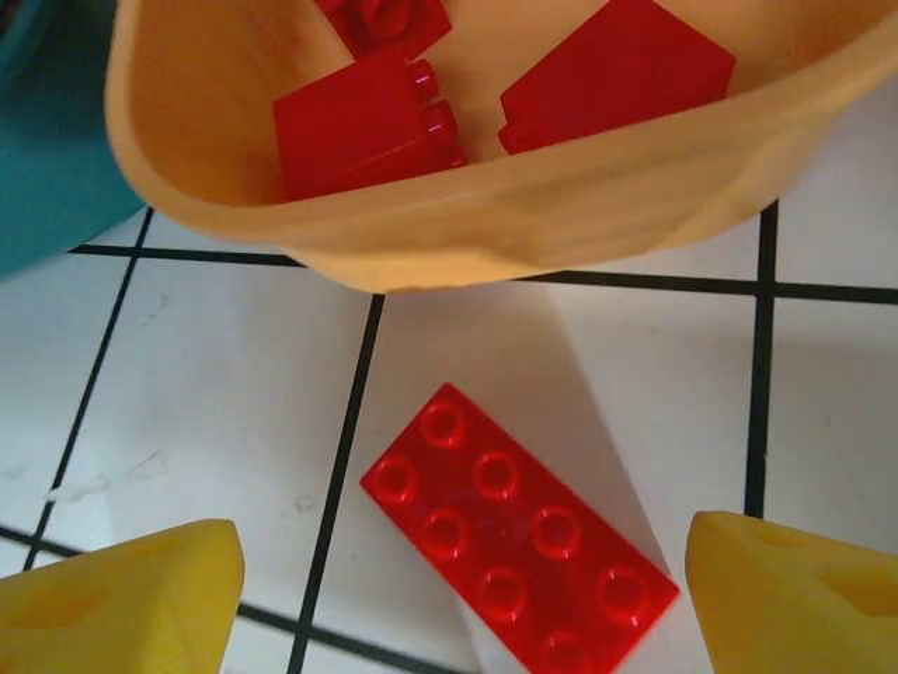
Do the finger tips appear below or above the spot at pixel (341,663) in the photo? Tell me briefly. In the photo, the finger tips are above the spot at pixel (341,663).
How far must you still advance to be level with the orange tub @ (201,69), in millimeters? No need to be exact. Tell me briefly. It's 94 millimetres.
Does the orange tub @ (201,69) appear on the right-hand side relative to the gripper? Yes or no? no
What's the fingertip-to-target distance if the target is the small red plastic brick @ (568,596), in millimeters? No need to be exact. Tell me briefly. That's about 27 millimetres.
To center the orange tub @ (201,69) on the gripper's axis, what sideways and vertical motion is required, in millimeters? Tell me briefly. Move 68 millimetres left and 72 millimetres up.
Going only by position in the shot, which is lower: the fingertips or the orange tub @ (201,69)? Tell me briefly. In the shot, the fingertips appear lower than the orange tub @ (201,69).
